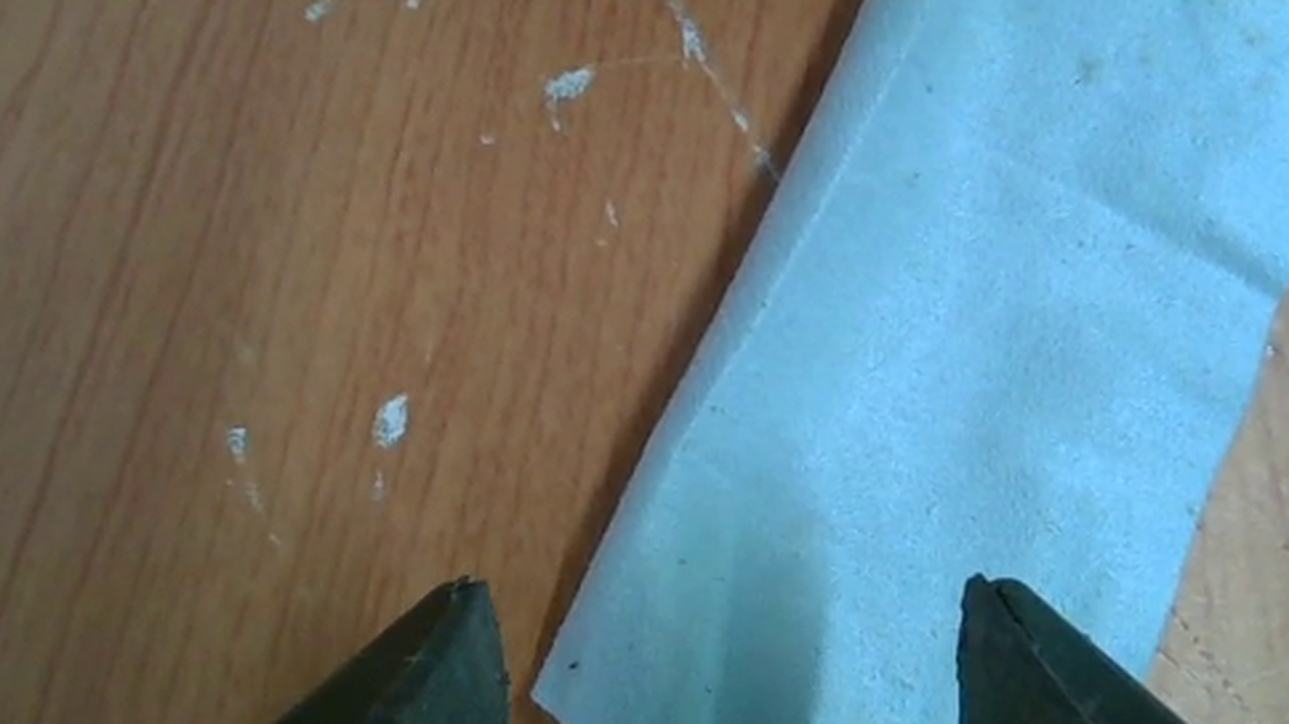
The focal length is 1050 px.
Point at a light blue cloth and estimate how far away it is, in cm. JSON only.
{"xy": [981, 355], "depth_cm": 13.1}
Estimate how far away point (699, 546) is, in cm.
12.2
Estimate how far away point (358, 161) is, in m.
0.134
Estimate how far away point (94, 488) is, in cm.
12.2
